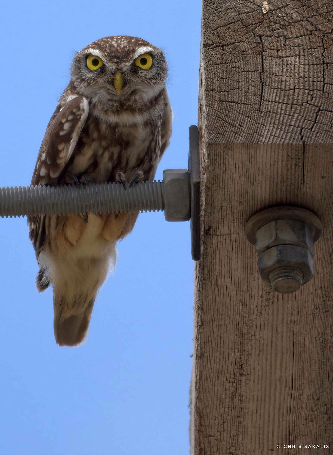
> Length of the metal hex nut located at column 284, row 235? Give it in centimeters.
3.4
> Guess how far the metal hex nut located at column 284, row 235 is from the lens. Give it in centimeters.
44.3
